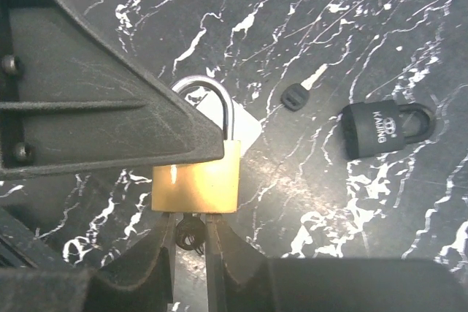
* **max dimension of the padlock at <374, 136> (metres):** 0.090
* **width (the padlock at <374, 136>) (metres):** 0.051
